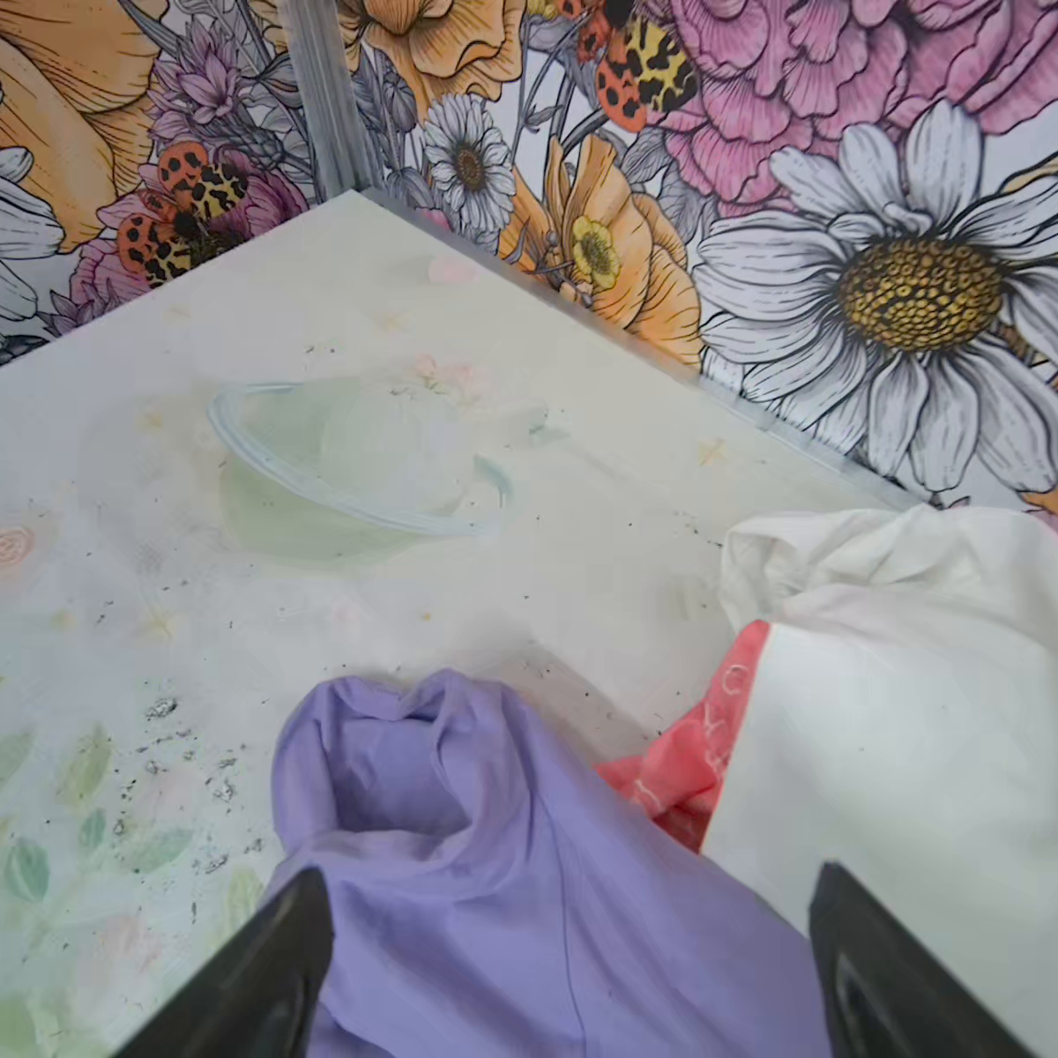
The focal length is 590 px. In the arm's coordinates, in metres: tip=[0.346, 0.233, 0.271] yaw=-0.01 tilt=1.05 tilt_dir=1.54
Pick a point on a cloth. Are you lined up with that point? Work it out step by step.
Cloth: pixel (517, 897)
Where the gripper would land if lowered straight down: (544, 948)
Offset right in the image ~ -0.011 m
Offset up in the image ~ 0.017 m
Image right, in the arm's axes = (cos(yaw), sin(yaw)) = (cos(-0.01), sin(-0.01)) = (1.000, -0.010)
Image up, in the arm's axes = (-sin(yaw), cos(yaw)) = (0.010, 1.000)
Move = offset right * image right + offset up * image up = -0.011 * (1.000, -0.010) + 0.017 * (0.010, 1.000) = (-0.011, 0.017) m
Goal = tip + move = (0.346, 0.233) + (-0.011, 0.017) = (0.335, 0.250) m
Distance to move = sqrt((-0.011)**2 + 0.017**2) = 0.02025 m
Lined up (within 0.02 m)? 0.02025 >= 0.02, so no
